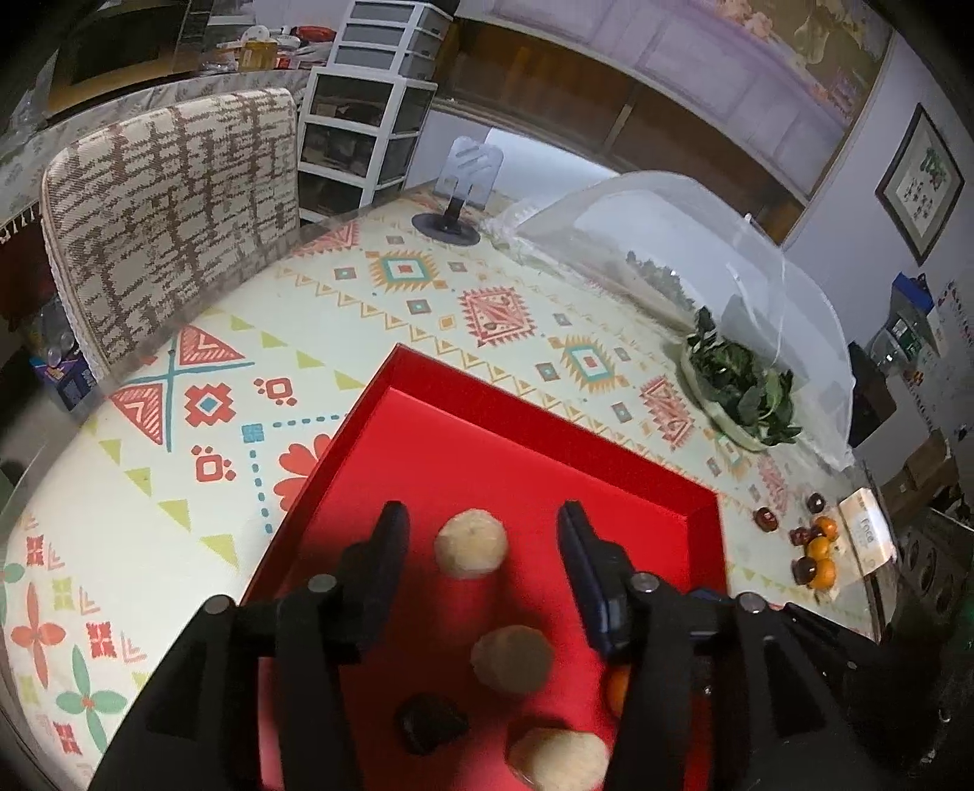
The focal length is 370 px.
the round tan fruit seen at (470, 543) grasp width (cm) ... 3.4
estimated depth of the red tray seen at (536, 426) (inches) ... 8.3
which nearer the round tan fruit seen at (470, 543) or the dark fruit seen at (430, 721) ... dark fruit
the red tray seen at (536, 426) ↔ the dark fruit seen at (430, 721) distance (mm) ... 160
